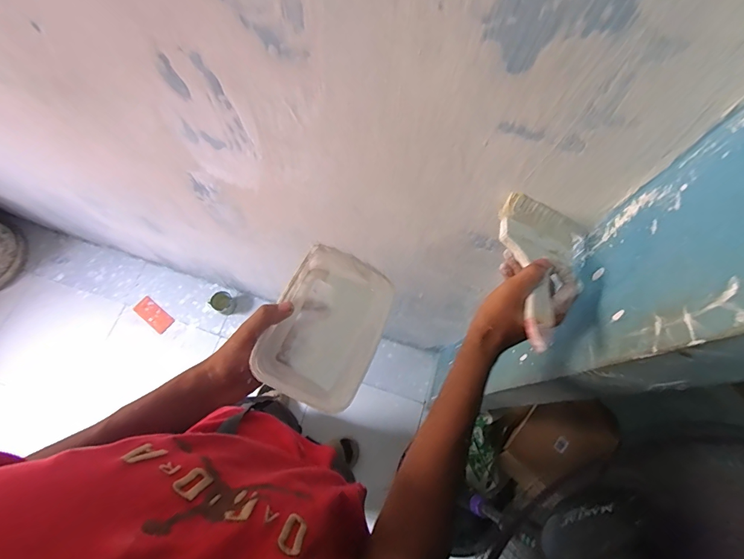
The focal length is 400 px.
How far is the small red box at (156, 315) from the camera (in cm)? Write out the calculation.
Opposite edges: (139, 301), (168, 328)
Real span ≈ 14.3 cm
Apparent span = √((168 - 139)² + (328 - 301)²) = 40 px
Distance = focal length · real span / apparent span = 400 · 14.3 / 40 = 143.0 cm
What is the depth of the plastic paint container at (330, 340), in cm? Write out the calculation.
Opposite edges: (361, 260), (290, 397)
Real span ≈ 17.4 cm
Apparent span = √((361 - 290)² + (397 - 260)²) = 154 px
Distance = focal length · real span / apparent span = 400 · 17.4 / 154 = 45.2 cm
